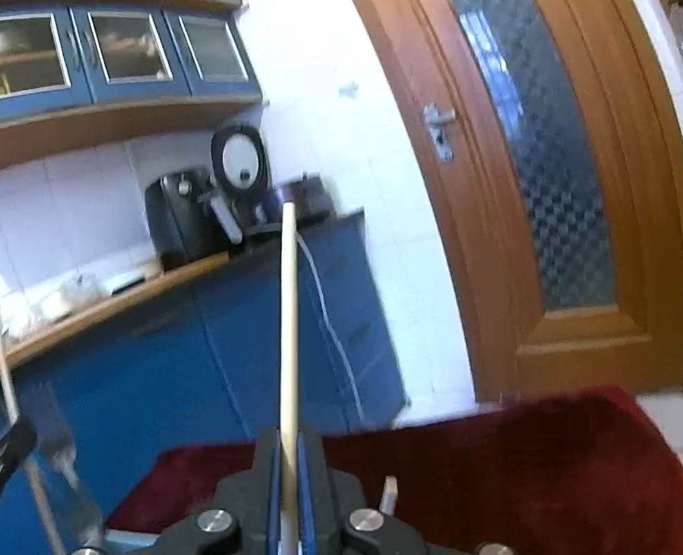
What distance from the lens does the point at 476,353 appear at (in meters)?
1.402

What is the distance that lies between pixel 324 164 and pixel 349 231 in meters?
0.275

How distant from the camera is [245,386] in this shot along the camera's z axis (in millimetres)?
965

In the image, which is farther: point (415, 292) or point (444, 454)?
point (415, 292)

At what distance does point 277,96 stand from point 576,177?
107.9cm

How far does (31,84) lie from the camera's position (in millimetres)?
780

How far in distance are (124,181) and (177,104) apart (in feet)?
1.091

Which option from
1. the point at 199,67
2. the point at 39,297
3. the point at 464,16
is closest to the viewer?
the point at 39,297

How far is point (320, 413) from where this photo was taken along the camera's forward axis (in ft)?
3.883

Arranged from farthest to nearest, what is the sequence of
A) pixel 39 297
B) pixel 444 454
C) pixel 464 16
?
pixel 464 16 > pixel 39 297 > pixel 444 454

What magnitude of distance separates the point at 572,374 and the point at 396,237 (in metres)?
0.761

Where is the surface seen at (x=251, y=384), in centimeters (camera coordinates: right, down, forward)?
(-21.4, 25.6, 98.1)

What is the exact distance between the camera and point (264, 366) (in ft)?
3.382

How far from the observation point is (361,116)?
1.382 m

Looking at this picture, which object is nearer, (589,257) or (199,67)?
(589,257)

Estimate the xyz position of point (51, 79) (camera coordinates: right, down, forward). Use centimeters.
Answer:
(-71.8, -55.0, 82.4)

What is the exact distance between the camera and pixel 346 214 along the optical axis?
4.674 ft

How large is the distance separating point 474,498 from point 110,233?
4.278ft

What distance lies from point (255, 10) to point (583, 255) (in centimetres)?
145.5

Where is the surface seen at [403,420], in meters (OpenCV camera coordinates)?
(0.247, 0.539, 1.545)

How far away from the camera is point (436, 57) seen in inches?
46.00

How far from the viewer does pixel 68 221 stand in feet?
3.637
